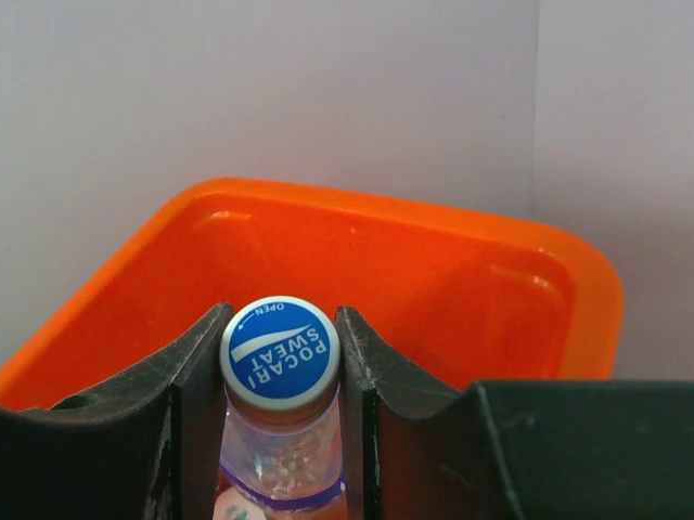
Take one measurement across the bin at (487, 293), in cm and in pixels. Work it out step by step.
Real size ≈ 31.5 cm
Edges: (73, 296), (613, 269)
Size in the image = √((613 − 73)² + (296 − 269)²) = 541 px
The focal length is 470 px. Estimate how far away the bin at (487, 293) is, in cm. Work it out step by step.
Distance = focal length × real size ÷ size in the image = 470 × 31.5 ÷ 541 = 27.4 cm
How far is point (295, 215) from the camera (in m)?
0.333
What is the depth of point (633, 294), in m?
0.425
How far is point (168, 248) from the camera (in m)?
0.350
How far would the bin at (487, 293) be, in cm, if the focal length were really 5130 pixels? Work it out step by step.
Distance = focal length × real size ÷ size in the image = 5130 × 31.5 ÷ 541 = 298.7 cm
